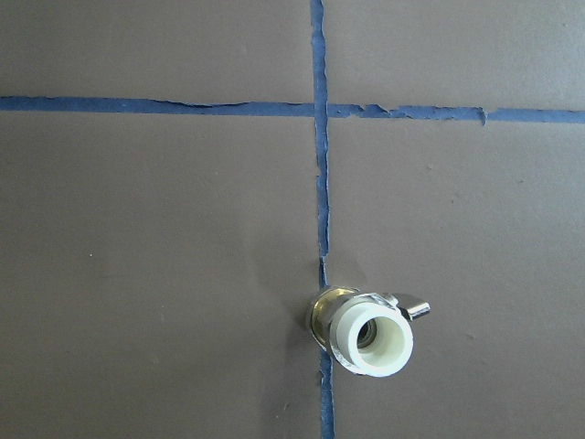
Estimate the camera's range to the spot at pixel (137, 59). Use millimetres. Answer in JSON. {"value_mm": 290}
Estimate the camera's range to the spot at pixel (249, 359). Use millimetres. Answer in JSON. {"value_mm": 286}
Estimate the camera's range to the spot at pixel (485, 177). Use millimetres. Answer in JSON. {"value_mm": 320}
Estimate the camera's range to the spot at pixel (198, 292). Use millimetres. Answer in JSON. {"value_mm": 285}
